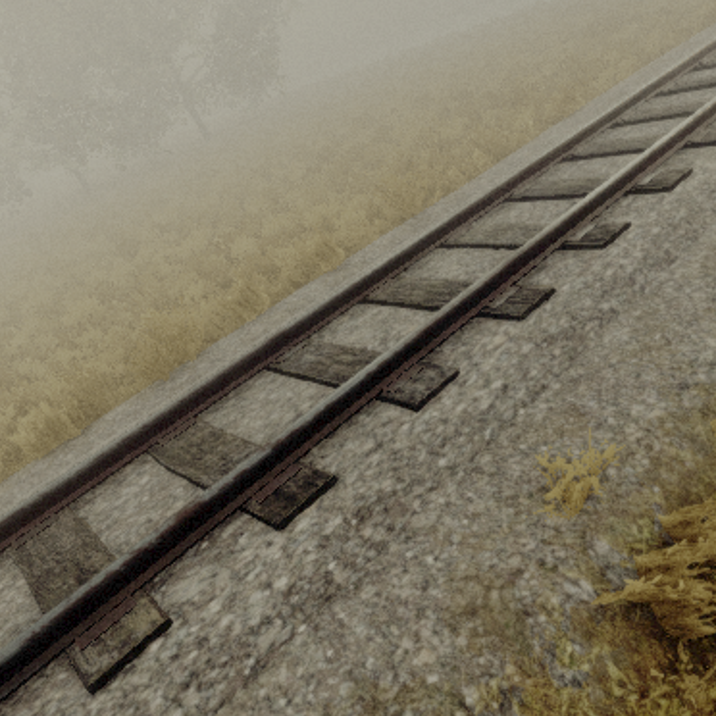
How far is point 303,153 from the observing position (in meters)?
18.1

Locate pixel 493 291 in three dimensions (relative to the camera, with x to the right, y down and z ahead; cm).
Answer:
(116, -54, 520)

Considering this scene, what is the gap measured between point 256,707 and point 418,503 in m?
1.38

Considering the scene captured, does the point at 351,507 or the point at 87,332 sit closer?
the point at 351,507

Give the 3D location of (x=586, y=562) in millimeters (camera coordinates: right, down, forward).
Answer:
(1128, 1014, 2850)

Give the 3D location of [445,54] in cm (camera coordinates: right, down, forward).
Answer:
(416, -1360, 2964)

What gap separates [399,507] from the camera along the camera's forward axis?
11.6 ft

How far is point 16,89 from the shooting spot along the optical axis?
91.9ft

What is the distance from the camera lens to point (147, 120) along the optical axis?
32.6 m

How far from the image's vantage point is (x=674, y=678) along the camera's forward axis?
8.28ft

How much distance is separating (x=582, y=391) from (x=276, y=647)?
96.1 inches

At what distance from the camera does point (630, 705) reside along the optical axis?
2.46 metres

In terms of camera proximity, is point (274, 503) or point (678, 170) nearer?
point (274, 503)

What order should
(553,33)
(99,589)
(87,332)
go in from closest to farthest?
(99,589)
(87,332)
(553,33)

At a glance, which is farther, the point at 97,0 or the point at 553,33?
the point at 97,0

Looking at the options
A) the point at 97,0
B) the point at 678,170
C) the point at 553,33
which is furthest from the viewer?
the point at 97,0

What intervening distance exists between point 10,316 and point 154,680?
1233 centimetres

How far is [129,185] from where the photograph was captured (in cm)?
3044

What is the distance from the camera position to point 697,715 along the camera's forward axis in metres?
2.39

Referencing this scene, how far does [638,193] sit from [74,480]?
5716 mm

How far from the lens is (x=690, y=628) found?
8.22 ft

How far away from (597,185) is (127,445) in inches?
209

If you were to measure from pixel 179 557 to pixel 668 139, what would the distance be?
6295mm
